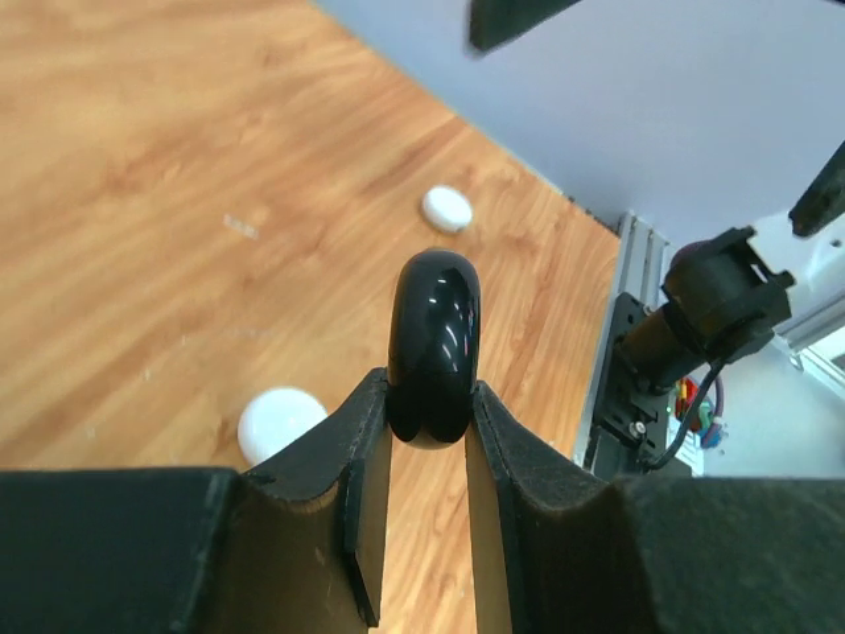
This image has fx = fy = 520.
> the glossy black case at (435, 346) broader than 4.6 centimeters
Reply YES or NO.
NO
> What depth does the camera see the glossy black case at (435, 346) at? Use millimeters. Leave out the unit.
109
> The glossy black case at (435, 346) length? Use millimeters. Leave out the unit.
46
